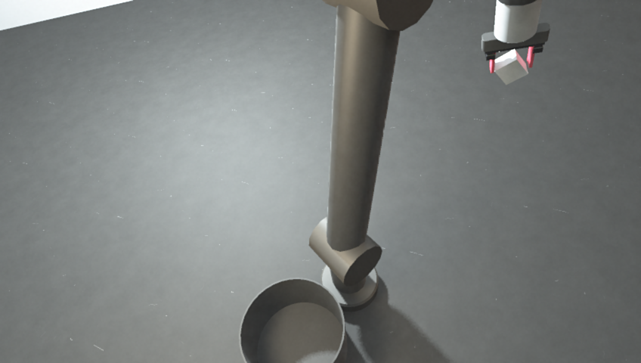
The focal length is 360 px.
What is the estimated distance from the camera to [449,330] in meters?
0.747

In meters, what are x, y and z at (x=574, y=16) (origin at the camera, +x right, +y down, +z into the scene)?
(1.042, -0.676, 1.480)

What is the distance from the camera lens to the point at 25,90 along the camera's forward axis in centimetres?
164.3

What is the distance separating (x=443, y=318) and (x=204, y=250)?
1.982ft

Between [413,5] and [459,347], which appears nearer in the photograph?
[413,5]

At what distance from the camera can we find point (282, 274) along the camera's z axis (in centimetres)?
87.6

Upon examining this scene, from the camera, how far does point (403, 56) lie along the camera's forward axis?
1.442m

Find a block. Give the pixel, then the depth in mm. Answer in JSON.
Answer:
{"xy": [510, 67], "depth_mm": 716}

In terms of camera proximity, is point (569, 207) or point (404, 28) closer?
point (404, 28)

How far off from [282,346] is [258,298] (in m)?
0.124

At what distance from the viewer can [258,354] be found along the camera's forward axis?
75.8 cm

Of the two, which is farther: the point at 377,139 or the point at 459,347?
the point at 459,347

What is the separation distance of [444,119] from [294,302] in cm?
74.9

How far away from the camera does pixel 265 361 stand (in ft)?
2.449

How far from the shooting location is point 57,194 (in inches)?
45.73

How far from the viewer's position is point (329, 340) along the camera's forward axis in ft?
2.488

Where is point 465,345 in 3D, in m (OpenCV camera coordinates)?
(0.290, 0.329, 0.723)

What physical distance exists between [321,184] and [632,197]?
0.786 metres
